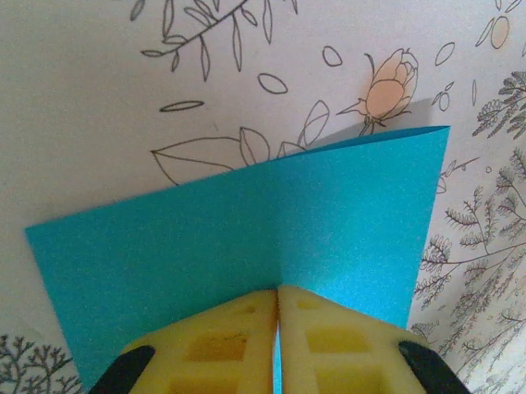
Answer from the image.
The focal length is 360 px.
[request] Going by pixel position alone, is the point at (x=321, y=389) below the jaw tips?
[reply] yes
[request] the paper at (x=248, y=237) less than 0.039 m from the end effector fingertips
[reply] yes
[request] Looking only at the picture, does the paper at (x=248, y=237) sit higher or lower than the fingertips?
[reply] higher
